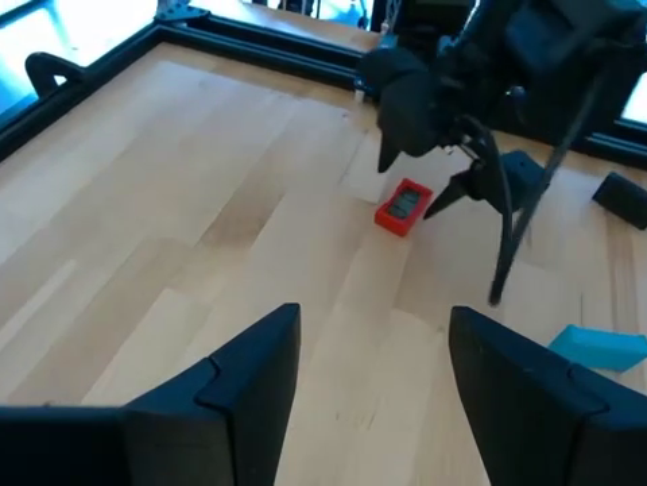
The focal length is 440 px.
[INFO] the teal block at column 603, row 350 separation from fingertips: 30.8 centimetres.
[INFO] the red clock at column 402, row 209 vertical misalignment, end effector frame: Down 5.8 centimetres.
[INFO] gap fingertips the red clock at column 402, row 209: 33.8 centimetres.
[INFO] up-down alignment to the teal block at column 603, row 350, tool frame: Down 13.4 centimetres.
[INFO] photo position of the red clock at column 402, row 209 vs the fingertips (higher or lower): Higher.
